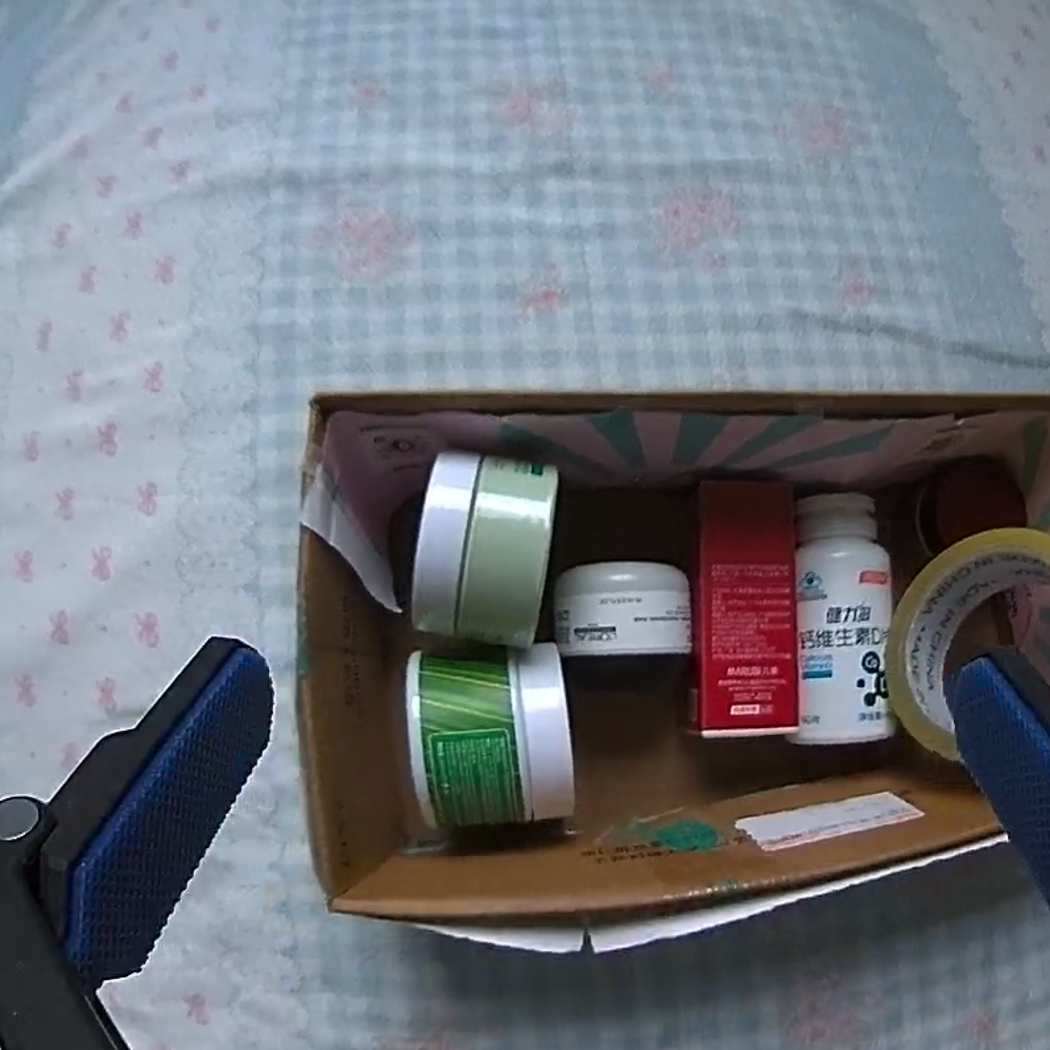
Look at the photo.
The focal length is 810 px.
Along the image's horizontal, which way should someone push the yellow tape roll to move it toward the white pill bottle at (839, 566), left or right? Left
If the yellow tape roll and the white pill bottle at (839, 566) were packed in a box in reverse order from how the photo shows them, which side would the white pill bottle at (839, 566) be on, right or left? Right
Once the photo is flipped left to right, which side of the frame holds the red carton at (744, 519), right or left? Left
